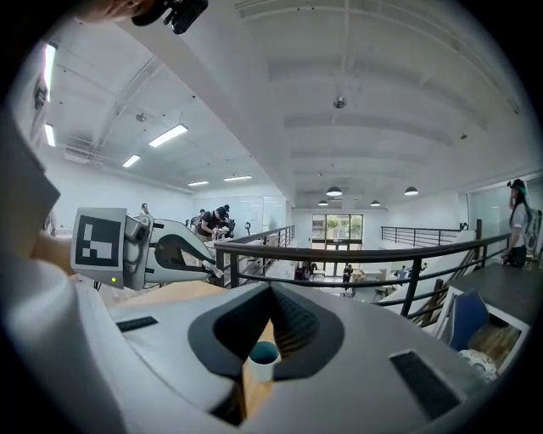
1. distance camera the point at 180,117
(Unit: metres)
Looks like 2.20 m.
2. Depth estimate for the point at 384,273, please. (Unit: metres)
5.25 m.
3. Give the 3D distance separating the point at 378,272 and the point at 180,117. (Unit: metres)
Looks like 10.24 m.
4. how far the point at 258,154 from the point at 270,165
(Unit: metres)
It's about 0.43 m.
